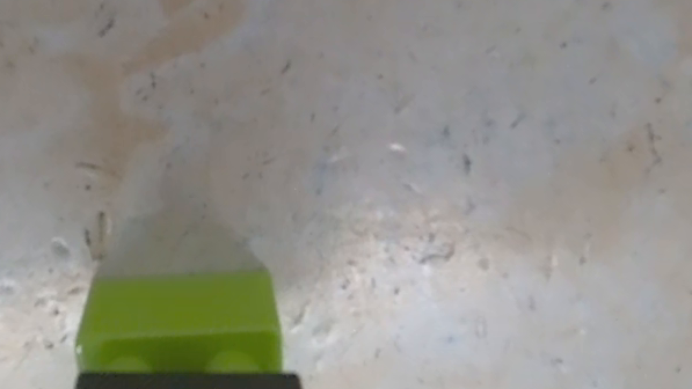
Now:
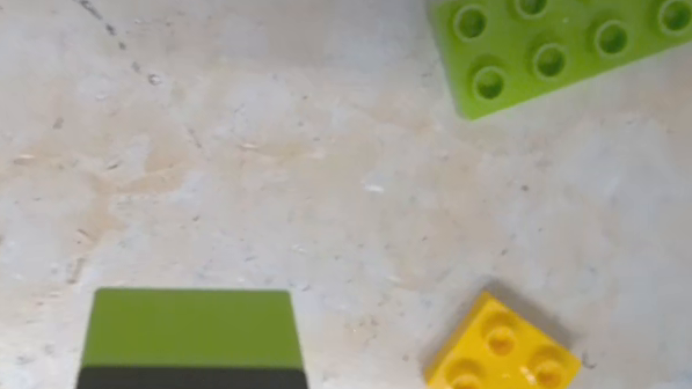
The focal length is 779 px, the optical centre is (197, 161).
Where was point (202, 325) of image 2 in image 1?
moved
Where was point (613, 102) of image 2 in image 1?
out of view
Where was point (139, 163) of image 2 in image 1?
[152, 3]
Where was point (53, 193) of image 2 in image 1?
[15, 116]
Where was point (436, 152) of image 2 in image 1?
out of view
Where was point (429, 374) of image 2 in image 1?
out of view
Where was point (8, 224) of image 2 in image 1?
out of view
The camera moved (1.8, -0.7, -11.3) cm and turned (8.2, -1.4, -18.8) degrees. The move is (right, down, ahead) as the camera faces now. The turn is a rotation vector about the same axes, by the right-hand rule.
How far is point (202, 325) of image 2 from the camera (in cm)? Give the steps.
Match in image 1: it moved, so can't triangulate
Depth ≈ 10.9 cm
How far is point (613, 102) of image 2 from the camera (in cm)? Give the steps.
Match in image 1: out of view, so can't triangulate
Depth ≈ 21.9 cm
